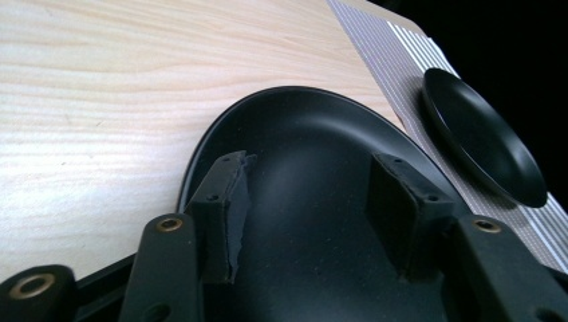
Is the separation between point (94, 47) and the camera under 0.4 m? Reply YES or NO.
YES
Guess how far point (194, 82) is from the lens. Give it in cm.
Depth: 20.1 cm.
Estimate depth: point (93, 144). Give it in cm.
I'd estimate 14.4 cm.
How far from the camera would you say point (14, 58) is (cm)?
I'd say 14.7 cm.
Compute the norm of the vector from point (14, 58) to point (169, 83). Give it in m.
It comes to 0.075 m.
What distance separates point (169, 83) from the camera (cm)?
Maybe 18.9 cm.
